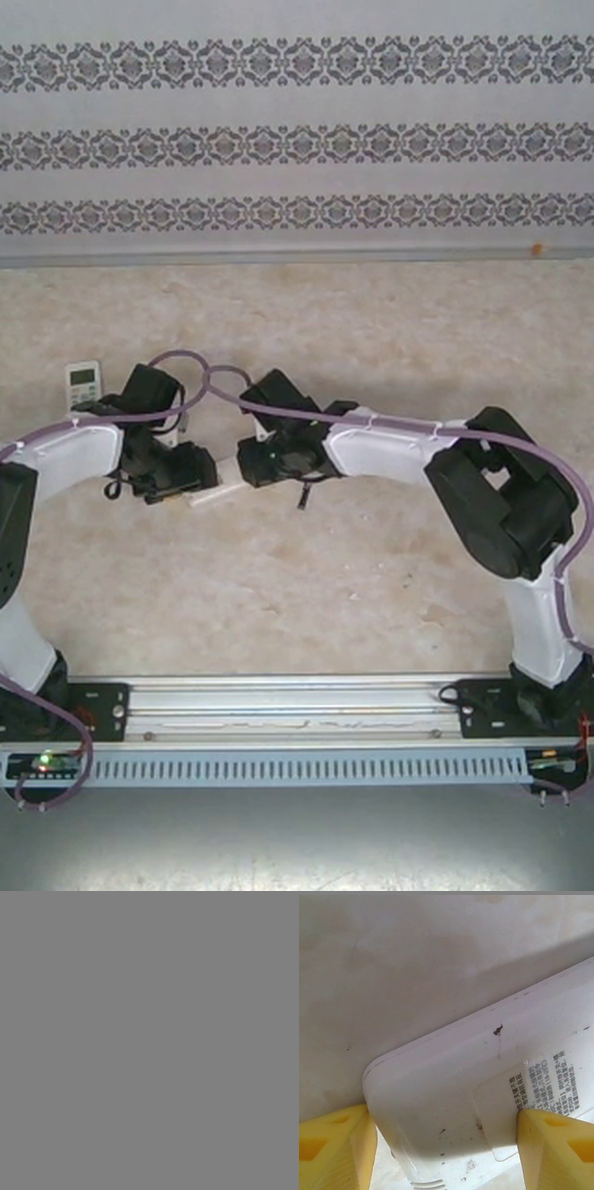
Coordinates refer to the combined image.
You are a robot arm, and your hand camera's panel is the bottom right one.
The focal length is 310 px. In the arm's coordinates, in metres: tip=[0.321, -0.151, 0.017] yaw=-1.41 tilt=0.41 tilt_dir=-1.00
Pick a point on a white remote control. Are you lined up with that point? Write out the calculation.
White remote control: at (537, 1067)
Spot straight below the gripper: (447, 1119)
Offset right in the picture ≈ 0.022 m
Offset up in the picture ≈ 0.020 m
Picture right, in the arm's axes = (cos(yaw), sin(yaw)) = (cos(-1.41), sin(-1.41)) = (0.160, -0.987)
Picture up, in the arm's axes = (-sin(yaw), cos(yaw)) = (0.987, 0.160)
Move = offset right × picture right + offset up × picture up = 0.022 × (0.160, -0.987) + 0.020 × (0.987, 0.160) = (0.023, -0.019) m
Target = tip + move = (0.321, -0.151) + (0.023, -0.019) = (0.344, -0.170) m
Length of the move = √(0.023² + (-0.019)²) = 0.030 m
Lined up (within 0.02 m)? 0.030 ≥ 0.02, so no
